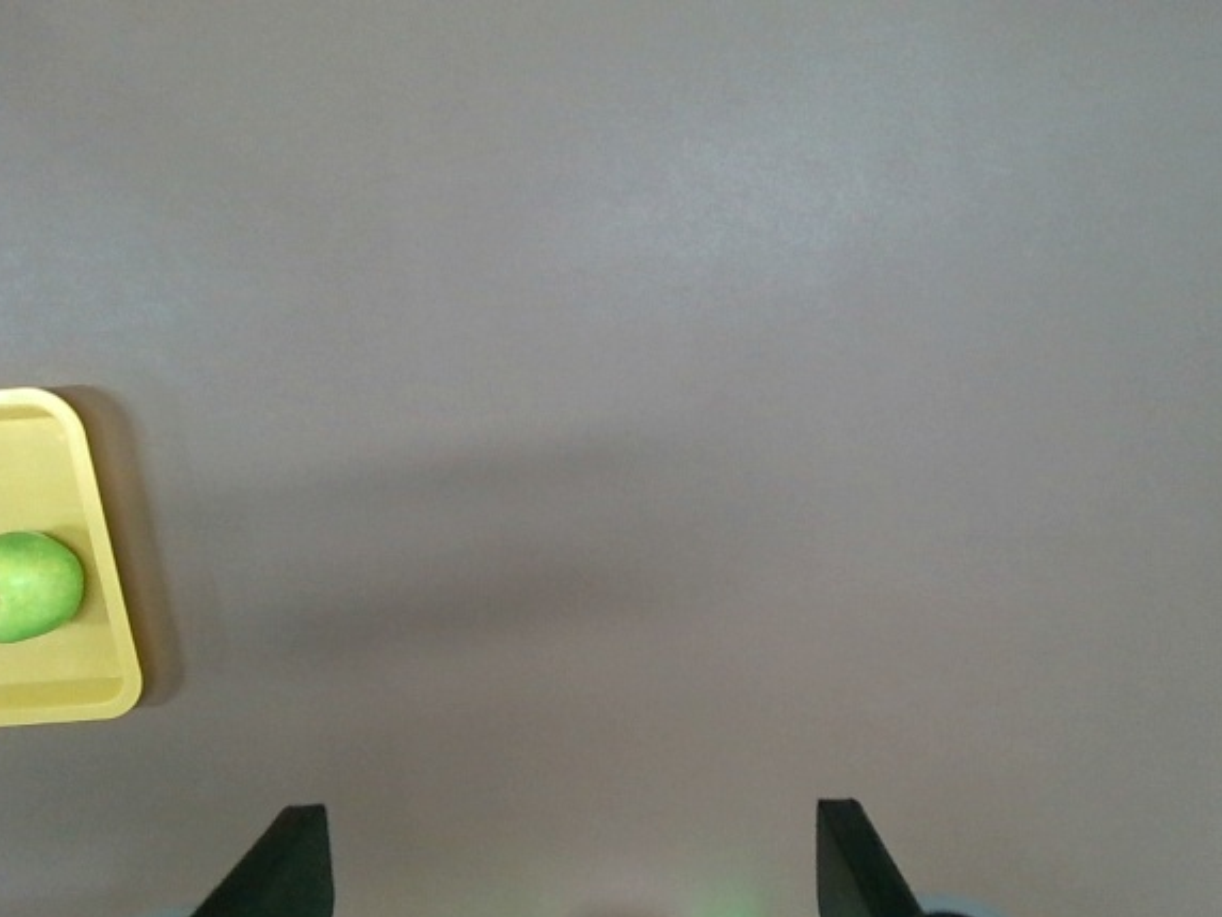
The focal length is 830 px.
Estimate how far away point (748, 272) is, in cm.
58.9
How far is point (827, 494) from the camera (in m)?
0.629
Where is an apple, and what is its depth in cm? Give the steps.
Location: (18, 588)
Endpoints: (10, 532), (25, 640)
Span in pixels = sqrt((25 - 10)^2 + (640 - 532)^2) = 109 px
Actual span: about 8.0 cm
Depth = focal length * actual span / span in pixels = 830 * 8.0 / 109 = 60.9 cm
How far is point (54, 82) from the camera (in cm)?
56.7
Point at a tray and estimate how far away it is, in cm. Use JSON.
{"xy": [37, 460], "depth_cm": 62.5}
